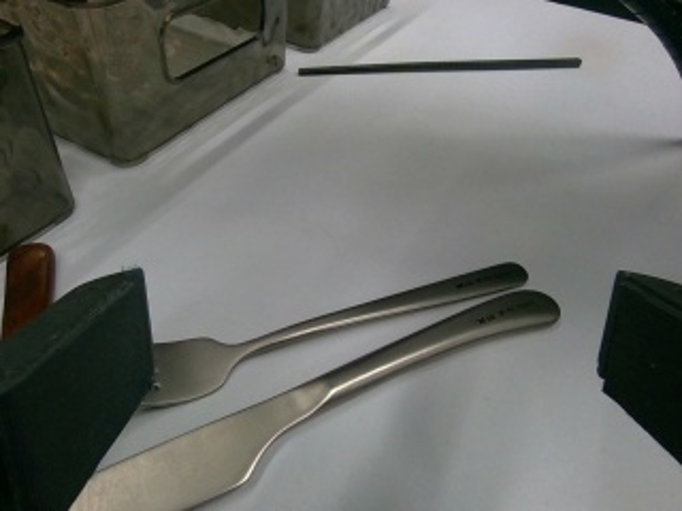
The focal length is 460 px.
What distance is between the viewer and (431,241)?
21.8 centimetres

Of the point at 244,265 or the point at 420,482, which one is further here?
the point at 244,265

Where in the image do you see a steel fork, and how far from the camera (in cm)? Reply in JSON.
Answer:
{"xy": [331, 324], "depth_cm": 17.5}

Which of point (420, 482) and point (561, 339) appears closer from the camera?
point (420, 482)

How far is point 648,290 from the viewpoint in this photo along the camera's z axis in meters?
0.075

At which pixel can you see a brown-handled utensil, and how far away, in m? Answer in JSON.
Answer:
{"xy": [26, 288], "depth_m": 0.165}

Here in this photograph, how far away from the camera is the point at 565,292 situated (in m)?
0.206

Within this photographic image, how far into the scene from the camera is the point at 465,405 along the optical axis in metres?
0.162

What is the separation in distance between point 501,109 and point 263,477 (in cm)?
27.9

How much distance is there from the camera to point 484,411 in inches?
6.34

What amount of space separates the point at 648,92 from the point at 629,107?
0.131 ft

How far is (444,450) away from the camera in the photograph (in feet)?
0.491

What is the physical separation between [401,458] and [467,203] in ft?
0.460

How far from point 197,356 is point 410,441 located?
78 mm

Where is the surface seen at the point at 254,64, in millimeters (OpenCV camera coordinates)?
(-53, -118, 285)

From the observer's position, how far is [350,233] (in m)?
0.216

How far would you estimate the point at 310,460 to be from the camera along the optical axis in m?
0.142

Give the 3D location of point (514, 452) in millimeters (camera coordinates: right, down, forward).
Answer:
(57, 65, 152)

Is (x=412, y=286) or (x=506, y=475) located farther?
(x=412, y=286)
